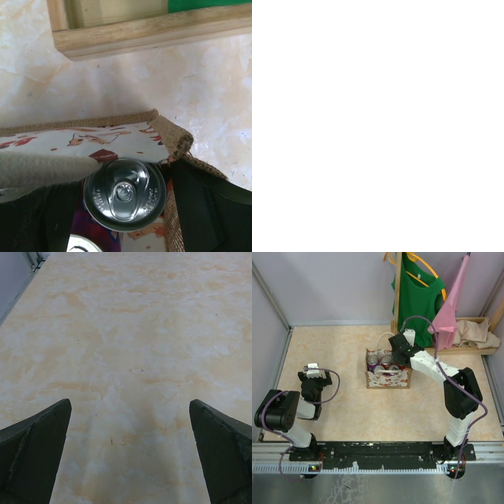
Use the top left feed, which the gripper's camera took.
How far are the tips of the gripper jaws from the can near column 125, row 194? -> Around 2.8 centimeters, I'd say.
